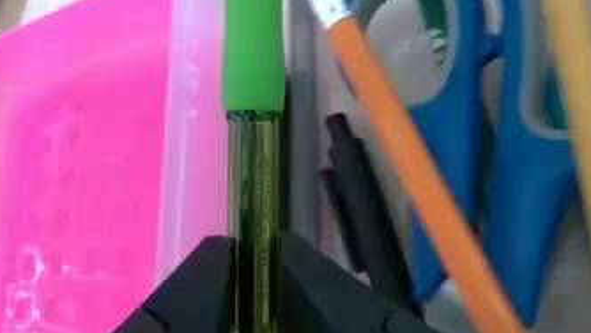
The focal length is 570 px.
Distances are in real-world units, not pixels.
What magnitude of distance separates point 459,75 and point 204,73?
0.207 feet

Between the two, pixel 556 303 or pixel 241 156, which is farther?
pixel 556 303

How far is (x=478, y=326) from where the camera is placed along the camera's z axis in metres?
0.117

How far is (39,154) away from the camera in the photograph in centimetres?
22.7

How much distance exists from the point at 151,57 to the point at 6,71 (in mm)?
72

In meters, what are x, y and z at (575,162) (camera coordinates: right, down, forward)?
(0.051, -0.001, 0.116)

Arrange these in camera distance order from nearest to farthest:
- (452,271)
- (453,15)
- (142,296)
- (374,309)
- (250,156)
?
(374,309), (250,156), (452,271), (453,15), (142,296)

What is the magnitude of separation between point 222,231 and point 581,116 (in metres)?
0.080

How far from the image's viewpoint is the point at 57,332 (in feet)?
0.643

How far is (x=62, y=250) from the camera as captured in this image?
0.206 meters

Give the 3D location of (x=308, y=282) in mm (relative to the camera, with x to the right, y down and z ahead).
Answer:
(2, 17, 86)

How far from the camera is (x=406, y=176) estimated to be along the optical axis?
12.6 cm

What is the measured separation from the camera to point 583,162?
0.114 metres

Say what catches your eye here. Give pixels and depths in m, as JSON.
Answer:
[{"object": "green pen", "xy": [252, 0], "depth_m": 0.098}]

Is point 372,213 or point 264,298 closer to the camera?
point 264,298

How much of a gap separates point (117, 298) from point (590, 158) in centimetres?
14.3

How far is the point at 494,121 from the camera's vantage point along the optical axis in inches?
5.66

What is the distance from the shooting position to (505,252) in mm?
122
